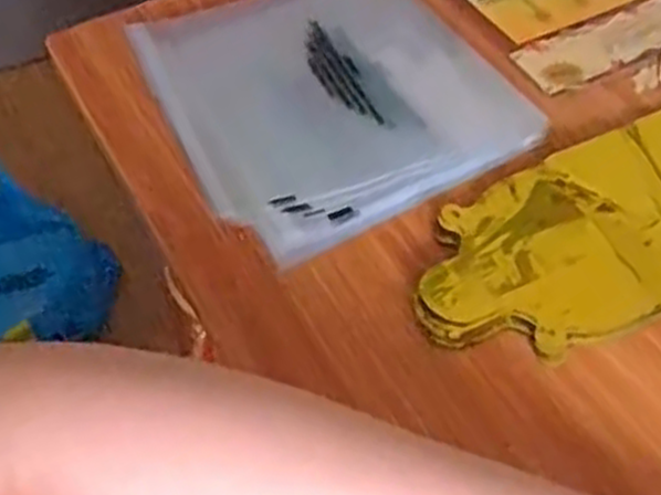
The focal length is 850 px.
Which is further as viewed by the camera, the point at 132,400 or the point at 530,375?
the point at 530,375

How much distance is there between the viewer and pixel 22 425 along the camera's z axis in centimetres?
30.7

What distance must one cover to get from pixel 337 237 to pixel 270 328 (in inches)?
2.87

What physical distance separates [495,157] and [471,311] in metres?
0.117

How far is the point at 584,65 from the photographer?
575 millimetres

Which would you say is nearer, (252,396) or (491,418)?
(252,396)

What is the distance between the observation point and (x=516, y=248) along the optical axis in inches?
19.01

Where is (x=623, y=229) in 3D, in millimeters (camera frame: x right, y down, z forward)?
(170, -11, 492)

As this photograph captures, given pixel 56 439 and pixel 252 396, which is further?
pixel 252 396

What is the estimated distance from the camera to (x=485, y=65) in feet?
1.875

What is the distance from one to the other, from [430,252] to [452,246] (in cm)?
1.3

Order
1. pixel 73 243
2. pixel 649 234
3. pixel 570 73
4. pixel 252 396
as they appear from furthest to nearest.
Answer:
1. pixel 73 243
2. pixel 570 73
3. pixel 649 234
4. pixel 252 396

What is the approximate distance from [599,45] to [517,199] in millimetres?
161

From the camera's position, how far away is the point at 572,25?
601 millimetres

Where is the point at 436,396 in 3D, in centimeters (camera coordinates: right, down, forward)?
(5.5, 7.7, 44.7)

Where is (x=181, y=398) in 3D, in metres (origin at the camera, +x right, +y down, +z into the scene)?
(-0.057, 0.058, 0.331)

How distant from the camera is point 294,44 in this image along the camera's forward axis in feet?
1.935

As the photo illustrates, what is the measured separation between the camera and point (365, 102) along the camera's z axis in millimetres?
554

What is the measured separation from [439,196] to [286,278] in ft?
0.357

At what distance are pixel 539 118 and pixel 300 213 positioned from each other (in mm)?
173

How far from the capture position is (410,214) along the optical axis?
50.3 cm

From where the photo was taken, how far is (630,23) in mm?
603

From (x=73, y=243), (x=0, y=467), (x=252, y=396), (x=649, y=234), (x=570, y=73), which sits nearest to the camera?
(x=0, y=467)
